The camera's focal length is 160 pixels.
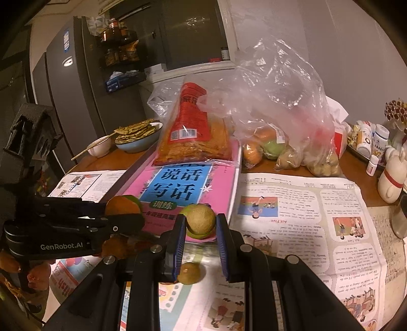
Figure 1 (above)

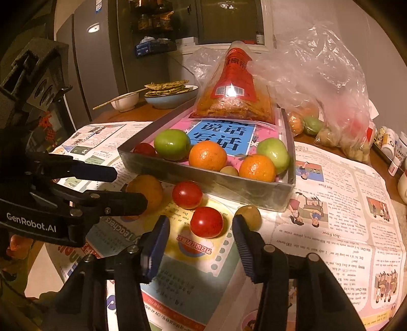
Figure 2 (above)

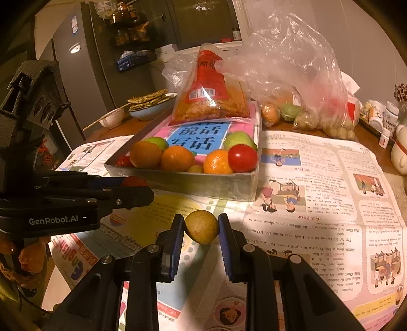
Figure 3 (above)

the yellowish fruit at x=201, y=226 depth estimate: 104 mm
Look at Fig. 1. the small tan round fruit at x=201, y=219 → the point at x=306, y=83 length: 269 mm
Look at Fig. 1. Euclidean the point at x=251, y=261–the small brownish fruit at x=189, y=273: 103 mm
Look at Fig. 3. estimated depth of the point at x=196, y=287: 108 mm
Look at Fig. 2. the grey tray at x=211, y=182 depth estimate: 155 mm
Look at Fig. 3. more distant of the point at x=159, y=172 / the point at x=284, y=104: the point at x=284, y=104
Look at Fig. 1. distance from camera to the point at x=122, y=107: 1038 mm
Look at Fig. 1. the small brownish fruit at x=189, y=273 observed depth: 142 mm
